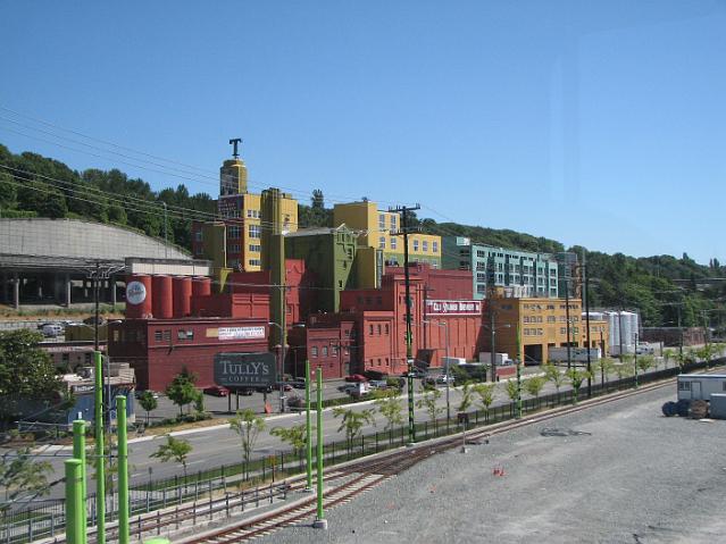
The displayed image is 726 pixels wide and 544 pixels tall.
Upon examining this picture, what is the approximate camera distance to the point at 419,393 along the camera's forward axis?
72.3 metres

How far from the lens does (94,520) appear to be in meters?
26.4

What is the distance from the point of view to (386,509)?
3058 cm

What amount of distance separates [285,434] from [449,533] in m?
13.4

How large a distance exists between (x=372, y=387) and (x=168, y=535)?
158 feet

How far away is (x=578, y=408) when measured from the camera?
2605 inches

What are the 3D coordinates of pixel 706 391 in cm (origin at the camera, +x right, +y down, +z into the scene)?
(2717, 946, 6214)

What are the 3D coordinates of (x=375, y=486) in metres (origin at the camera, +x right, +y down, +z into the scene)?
(0.55, 9.54, 34.84)

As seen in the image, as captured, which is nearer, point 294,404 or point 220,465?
point 220,465

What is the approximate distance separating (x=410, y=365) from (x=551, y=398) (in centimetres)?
3001

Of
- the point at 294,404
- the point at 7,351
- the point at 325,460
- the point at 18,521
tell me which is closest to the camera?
the point at 18,521

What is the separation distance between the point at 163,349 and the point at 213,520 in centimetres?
4394

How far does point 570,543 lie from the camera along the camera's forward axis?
83.9 feet

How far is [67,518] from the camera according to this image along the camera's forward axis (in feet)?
32.0

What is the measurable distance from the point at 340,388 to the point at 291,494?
4230 cm

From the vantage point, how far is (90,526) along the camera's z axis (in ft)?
85.6

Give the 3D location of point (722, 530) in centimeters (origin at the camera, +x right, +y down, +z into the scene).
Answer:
(1236, 892, 2701)

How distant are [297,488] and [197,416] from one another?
25.0m

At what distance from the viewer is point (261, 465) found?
127 ft

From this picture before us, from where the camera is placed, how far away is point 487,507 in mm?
30854

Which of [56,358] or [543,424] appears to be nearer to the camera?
[543,424]

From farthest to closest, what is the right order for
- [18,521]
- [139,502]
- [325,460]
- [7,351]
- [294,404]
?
1. [294,404]
2. [7,351]
3. [325,460]
4. [139,502]
5. [18,521]
